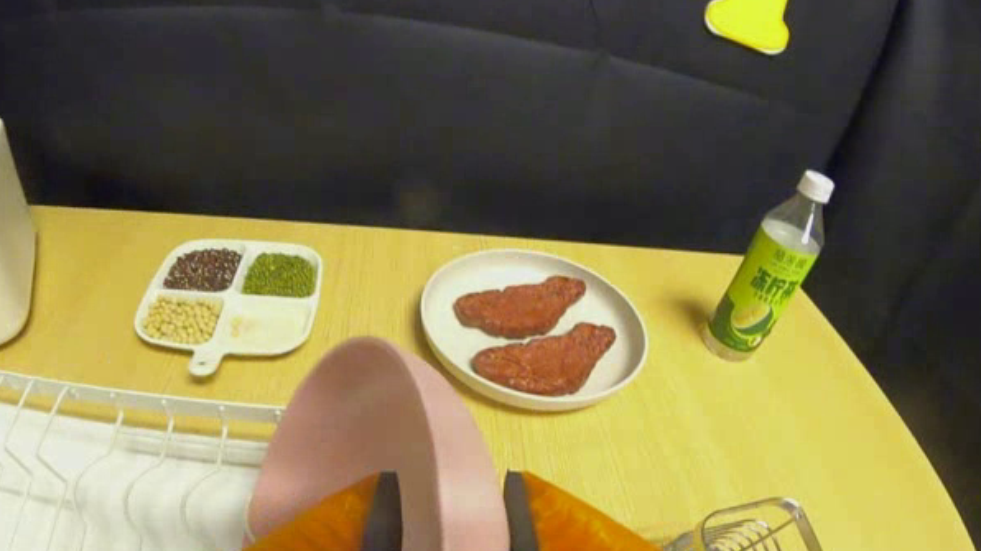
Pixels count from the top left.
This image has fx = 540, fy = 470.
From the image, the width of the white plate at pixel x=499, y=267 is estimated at 18.8 centimetres.
